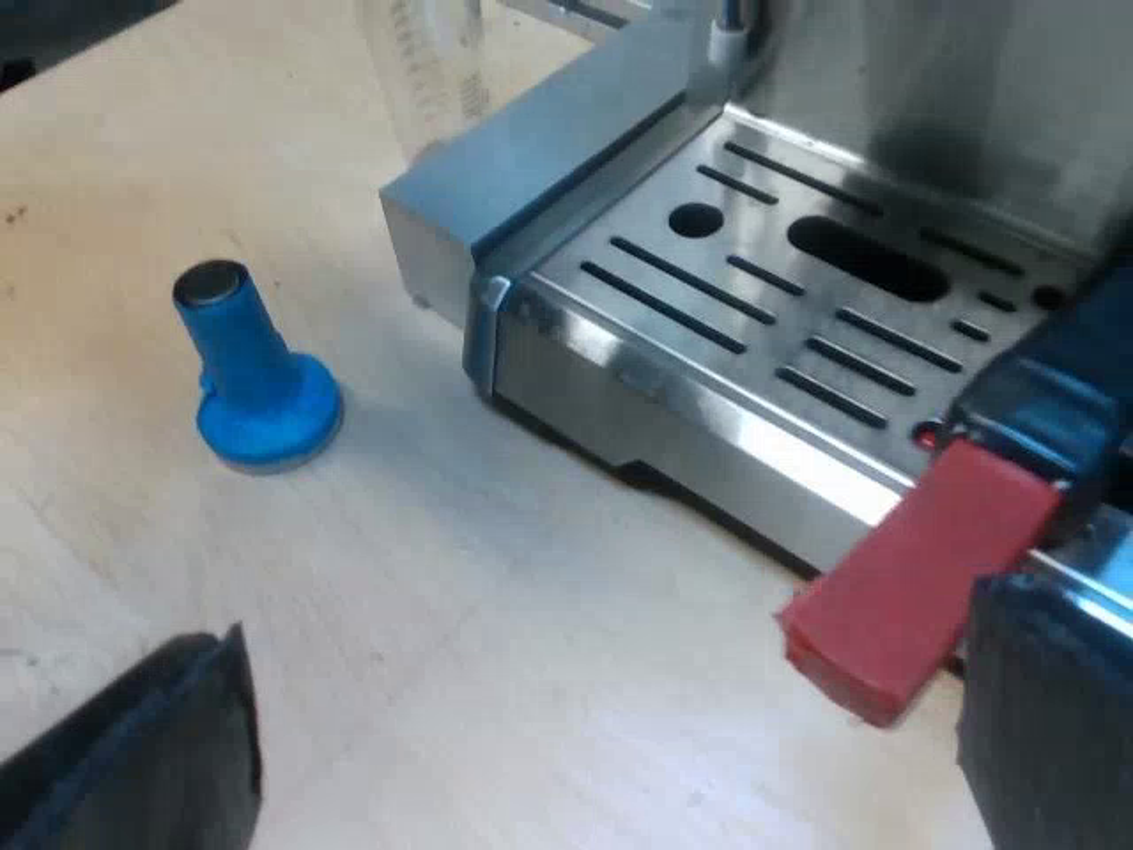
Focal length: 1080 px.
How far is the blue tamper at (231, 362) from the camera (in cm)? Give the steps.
True size ≈ 7.3 cm
Edges: (173, 290), (308, 457)
Size in pixels = √((308 − 173)² + (457 − 290)²) = 215 px
Distance from the camera = focal length × true size / size in pixels = 1080 × 7.3 / 215 = 36.7 cm
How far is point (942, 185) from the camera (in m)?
0.364
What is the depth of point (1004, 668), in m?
0.100
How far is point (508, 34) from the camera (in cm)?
55.7
